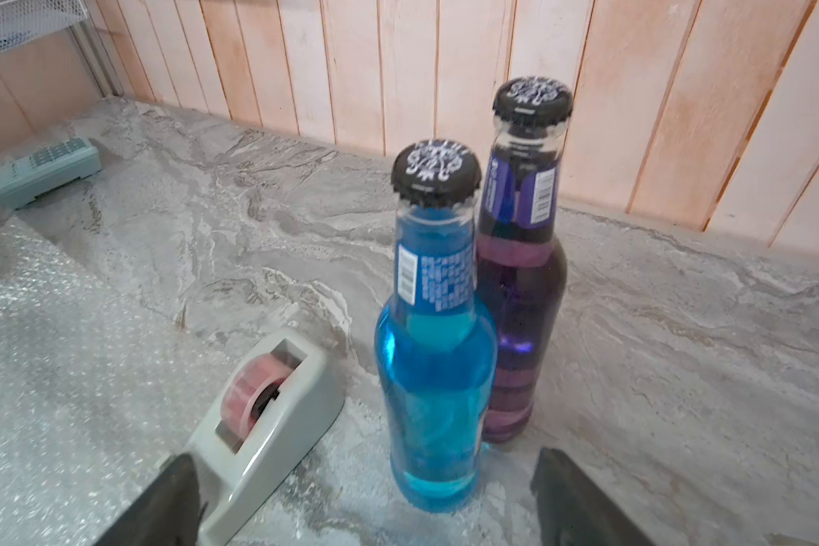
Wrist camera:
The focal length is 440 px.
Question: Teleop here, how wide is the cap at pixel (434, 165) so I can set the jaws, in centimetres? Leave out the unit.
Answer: 2.7

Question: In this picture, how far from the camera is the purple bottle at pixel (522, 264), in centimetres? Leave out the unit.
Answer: 19.3

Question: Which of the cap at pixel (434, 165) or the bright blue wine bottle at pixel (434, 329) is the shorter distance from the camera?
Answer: cap

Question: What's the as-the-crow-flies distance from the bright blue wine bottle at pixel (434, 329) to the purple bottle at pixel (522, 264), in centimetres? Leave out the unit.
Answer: 5.7

